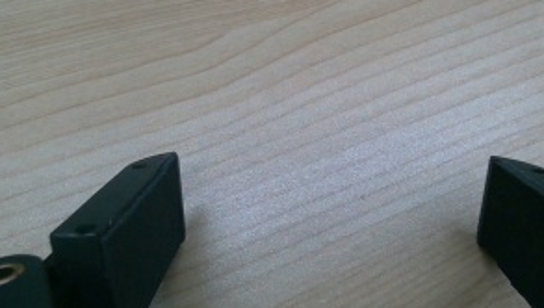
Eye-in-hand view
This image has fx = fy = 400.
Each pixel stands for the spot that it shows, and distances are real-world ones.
The straight-line distance between the spot at (x=162, y=288) and the spot at (x=533, y=60) is 14 cm.
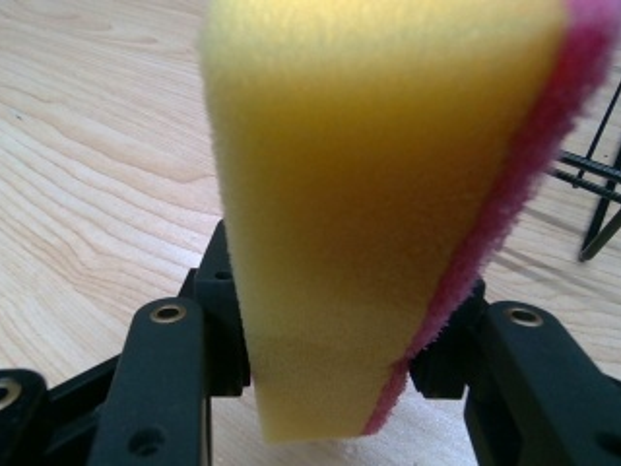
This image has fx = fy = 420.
The straight-line distance between the spot at (x=43, y=30) and the spot at (x=16, y=268) is 25 cm.
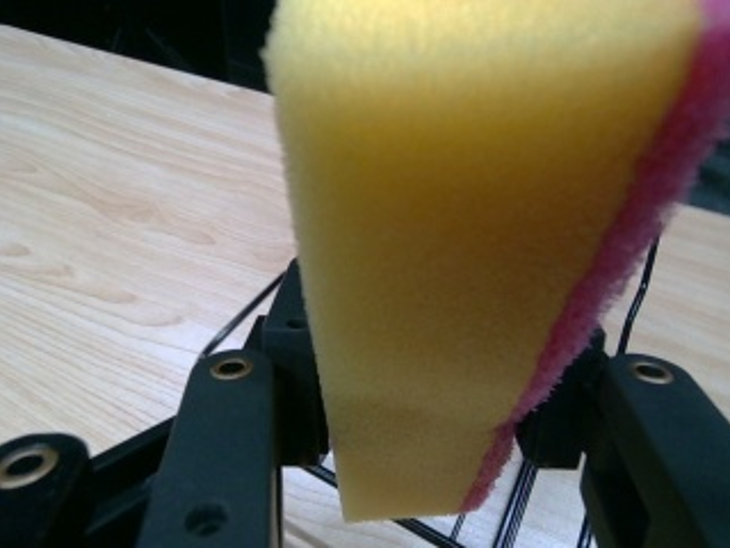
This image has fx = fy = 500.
The straight-line distance between the spot at (x=167, y=309) and the spot at (x=142, y=42) is 145 cm.
